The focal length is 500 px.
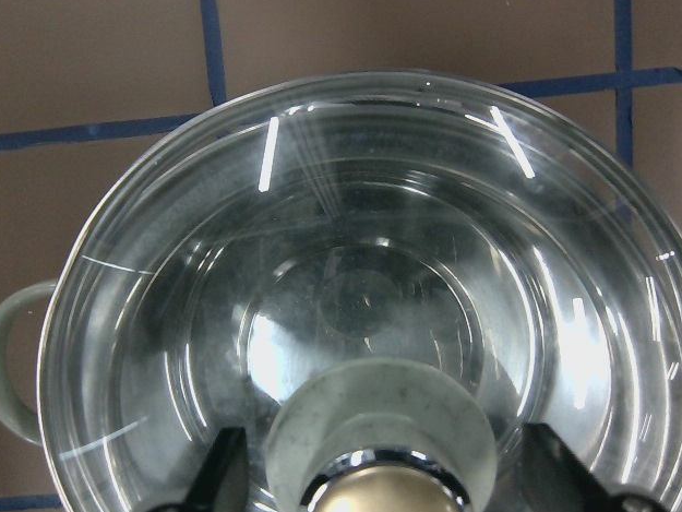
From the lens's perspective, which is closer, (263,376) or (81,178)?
(263,376)

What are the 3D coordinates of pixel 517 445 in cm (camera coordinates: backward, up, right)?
(-13.0, -4.9, 4.6)

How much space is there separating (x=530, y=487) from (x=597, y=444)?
11.2 cm

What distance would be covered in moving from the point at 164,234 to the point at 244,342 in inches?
4.21

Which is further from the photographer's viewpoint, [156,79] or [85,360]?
[156,79]

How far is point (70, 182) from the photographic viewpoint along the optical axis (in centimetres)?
31.0

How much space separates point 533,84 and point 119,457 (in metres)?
0.29

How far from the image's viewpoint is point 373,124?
0.18 meters

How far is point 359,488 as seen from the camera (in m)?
0.12

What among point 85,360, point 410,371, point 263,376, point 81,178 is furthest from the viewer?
point 81,178

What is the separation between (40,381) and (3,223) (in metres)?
0.18

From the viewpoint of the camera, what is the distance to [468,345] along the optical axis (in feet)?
0.92

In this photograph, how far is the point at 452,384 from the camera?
149 millimetres

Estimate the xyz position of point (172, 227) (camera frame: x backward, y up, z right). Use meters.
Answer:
(-0.191, 0.011, -0.063)

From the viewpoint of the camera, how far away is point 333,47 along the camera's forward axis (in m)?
0.30

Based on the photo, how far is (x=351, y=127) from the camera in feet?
0.60

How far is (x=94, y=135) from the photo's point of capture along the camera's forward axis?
30.6 cm

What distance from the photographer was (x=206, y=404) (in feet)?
0.89

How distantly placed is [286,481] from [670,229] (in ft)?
0.50

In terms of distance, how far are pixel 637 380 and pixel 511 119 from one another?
0.11 metres

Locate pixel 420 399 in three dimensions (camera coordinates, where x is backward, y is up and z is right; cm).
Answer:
(-14.4, -4.1, 2.3)

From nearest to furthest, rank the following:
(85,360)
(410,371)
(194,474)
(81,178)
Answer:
(410,371) < (85,360) < (194,474) < (81,178)

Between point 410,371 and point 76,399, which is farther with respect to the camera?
point 76,399
